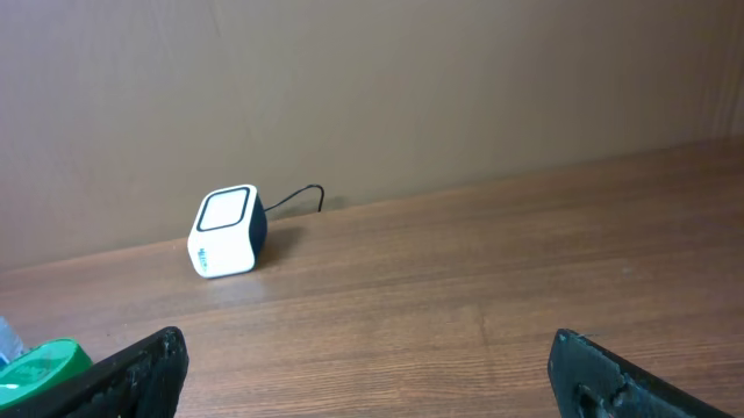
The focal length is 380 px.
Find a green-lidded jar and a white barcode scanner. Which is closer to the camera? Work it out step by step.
Green-lidded jar: pixel (58, 360), depth ≈ 29.3 cm
White barcode scanner: pixel (230, 224), depth ≈ 51.5 cm
Compare the depths: 29.3 < 51.5
Closer to the camera: green-lidded jar
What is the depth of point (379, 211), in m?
0.605
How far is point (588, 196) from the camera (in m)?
0.505
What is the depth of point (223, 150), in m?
0.633
